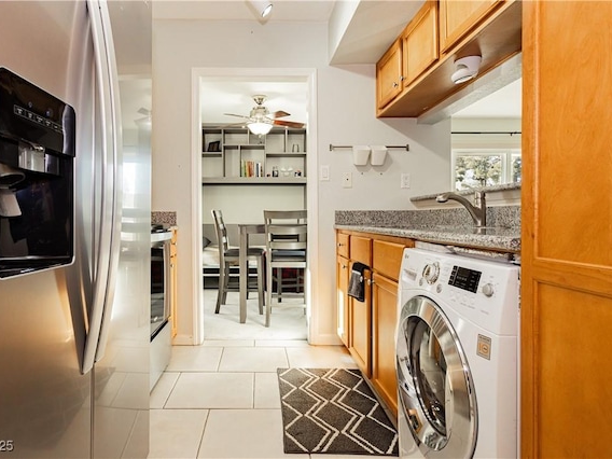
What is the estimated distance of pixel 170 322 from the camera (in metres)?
2.61

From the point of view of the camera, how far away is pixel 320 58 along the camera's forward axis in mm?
2931

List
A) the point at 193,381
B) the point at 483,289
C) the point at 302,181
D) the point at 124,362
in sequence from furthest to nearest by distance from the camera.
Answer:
the point at 302,181, the point at 193,381, the point at 124,362, the point at 483,289

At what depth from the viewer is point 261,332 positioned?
3.28m

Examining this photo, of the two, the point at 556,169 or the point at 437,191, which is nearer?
the point at 556,169

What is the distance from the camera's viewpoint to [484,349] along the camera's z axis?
37.3 inches

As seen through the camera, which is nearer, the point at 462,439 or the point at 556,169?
the point at 556,169

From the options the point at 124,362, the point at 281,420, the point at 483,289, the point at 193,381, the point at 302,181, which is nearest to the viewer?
the point at 483,289

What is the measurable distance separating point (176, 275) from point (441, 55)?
225 cm

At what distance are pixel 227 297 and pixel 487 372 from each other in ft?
13.5

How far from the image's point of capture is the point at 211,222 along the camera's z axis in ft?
19.7

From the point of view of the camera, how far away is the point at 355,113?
9.69ft

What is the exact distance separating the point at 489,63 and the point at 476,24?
0.42 m

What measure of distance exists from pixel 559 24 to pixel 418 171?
7.18 feet

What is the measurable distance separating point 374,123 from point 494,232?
167 centimetres

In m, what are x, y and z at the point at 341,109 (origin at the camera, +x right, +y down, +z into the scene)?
(0.27, -0.92, 2.95)

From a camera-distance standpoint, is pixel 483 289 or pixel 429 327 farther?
pixel 429 327

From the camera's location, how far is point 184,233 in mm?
2878

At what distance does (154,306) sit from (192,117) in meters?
1.46

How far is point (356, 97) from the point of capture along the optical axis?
295 cm

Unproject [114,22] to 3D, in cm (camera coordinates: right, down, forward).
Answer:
(-51, -56, 102)

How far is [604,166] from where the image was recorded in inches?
28.4

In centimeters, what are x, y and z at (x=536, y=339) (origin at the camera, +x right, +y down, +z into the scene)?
(51, 25, 87)
